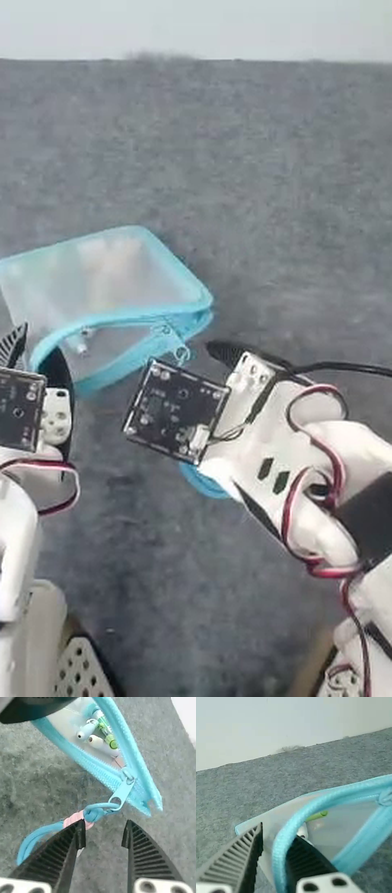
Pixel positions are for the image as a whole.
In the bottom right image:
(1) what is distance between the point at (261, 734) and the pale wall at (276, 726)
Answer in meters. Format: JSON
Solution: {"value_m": 0.043}
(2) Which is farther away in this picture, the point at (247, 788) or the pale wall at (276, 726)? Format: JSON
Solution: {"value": "pale wall at (276, 726)"}
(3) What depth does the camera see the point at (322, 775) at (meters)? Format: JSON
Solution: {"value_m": 0.382}
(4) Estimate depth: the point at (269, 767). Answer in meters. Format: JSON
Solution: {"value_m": 0.434}
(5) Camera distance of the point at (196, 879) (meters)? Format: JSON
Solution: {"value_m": 0.074}
